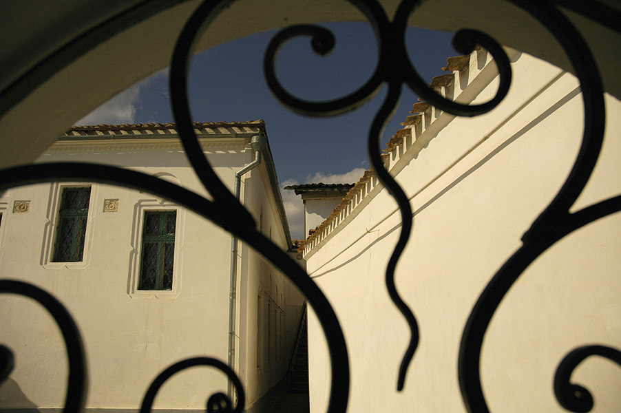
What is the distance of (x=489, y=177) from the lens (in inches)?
99.7

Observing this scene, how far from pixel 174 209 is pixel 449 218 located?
18.2ft

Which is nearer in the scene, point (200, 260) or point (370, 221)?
point (370, 221)

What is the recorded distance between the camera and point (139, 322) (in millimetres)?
6816

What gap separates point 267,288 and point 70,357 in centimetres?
957

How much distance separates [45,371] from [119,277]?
1.78 m

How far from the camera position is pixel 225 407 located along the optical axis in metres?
0.57

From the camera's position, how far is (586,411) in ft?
1.84

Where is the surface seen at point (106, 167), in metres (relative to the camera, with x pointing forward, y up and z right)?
(0.54, 0.05, -0.26)

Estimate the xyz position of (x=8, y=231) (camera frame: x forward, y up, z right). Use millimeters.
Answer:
(7391, -438, -5258)

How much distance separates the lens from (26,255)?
7.26 m

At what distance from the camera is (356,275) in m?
4.84

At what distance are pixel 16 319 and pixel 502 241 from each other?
764 centimetres

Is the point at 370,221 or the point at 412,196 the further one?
the point at 370,221

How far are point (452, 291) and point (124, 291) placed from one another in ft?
19.1

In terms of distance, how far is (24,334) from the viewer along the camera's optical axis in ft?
22.6

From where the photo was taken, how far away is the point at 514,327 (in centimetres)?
221

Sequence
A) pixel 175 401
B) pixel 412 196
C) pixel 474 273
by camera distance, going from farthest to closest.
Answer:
pixel 175 401
pixel 412 196
pixel 474 273

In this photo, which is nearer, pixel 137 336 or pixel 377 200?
pixel 377 200

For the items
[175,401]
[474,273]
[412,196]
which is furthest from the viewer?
[175,401]

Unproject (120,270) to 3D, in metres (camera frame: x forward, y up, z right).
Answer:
(7.08, -1.06, -3.18)

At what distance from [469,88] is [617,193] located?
4.17 feet

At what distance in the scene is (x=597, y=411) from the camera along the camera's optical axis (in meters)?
1.68
